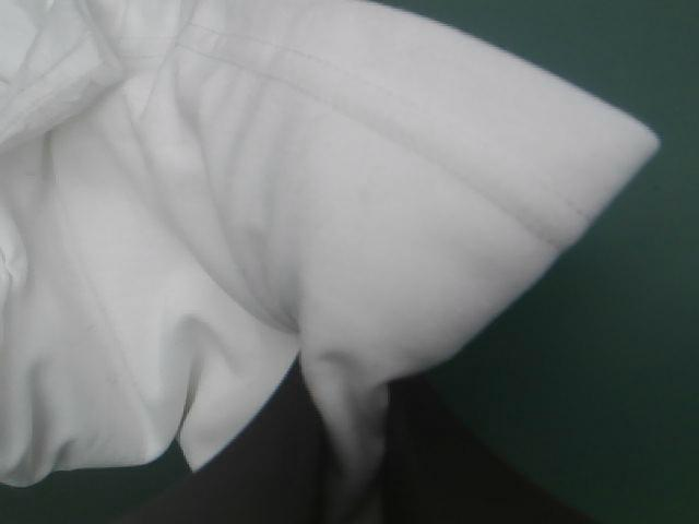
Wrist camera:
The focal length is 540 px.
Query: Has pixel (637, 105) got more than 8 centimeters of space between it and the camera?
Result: yes
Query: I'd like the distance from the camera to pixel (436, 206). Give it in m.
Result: 0.102 meters
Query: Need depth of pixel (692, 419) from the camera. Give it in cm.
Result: 18.1 centimeters
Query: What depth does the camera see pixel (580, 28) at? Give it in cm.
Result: 17.7 centimeters
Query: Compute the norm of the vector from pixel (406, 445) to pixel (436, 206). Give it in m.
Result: 0.044 meters
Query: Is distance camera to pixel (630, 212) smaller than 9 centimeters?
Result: no
